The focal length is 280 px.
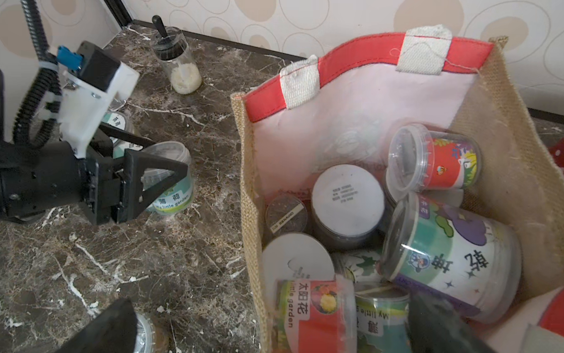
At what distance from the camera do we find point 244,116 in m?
0.216

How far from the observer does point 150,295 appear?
403 mm

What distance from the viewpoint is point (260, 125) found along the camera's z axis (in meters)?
0.242

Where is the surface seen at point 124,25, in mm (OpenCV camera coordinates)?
(-455, -406, 751)

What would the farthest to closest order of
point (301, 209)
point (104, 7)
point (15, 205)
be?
point (104, 7), point (301, 209), point (15, 205)

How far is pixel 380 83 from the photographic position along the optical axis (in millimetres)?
286

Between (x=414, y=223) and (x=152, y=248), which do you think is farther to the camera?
(x=152, y=248)

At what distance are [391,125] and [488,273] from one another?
16.7cm

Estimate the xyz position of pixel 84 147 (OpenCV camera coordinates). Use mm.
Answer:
(-181, -25, 247)

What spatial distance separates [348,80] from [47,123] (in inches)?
10.98

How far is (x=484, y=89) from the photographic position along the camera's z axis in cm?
24.4

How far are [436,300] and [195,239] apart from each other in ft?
1.053

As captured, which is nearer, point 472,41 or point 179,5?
point 472,41

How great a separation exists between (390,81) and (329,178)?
0.399 ft

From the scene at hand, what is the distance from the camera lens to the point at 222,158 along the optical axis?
49.3 cm

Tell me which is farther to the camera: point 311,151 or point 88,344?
point 311,151

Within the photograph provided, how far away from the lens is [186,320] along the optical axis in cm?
38.5

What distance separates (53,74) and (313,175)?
281 mm

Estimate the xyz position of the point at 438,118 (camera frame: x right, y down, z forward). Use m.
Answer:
(0.175, -0.062, 0.314)

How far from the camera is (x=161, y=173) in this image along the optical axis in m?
0.311

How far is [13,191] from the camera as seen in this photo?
0.209 m

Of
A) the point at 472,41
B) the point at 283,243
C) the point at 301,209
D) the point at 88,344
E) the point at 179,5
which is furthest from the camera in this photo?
the point at 179,5

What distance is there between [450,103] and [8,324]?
0.641m
